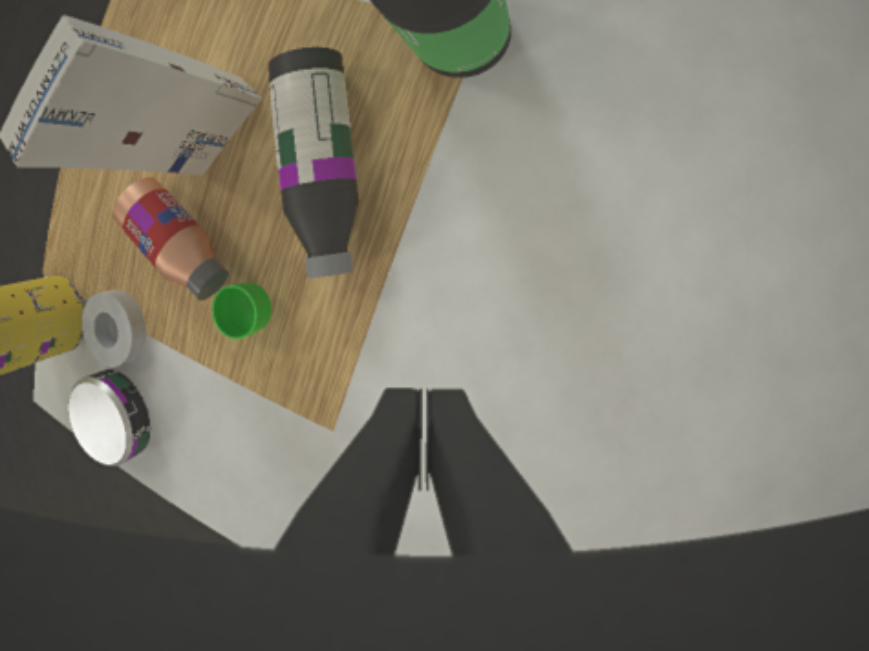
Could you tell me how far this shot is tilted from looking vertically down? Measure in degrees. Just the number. 16
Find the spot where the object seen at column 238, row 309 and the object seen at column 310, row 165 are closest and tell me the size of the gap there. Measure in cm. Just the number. 4.8
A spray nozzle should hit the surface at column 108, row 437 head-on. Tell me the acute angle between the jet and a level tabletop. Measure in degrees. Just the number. 90
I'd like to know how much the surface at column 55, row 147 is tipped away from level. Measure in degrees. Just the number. 90
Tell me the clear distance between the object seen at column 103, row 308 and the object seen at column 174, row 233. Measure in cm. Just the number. 5.8
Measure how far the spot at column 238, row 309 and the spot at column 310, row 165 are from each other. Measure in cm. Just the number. 13.7
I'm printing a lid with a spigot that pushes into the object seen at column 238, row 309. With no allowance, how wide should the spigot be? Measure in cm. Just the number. 3.6
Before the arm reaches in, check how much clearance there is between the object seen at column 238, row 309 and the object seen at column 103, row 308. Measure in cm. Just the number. 9.2
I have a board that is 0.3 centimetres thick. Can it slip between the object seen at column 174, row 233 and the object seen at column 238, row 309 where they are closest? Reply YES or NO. YES
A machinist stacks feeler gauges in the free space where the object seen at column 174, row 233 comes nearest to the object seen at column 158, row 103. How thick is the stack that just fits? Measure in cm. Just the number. 2.3
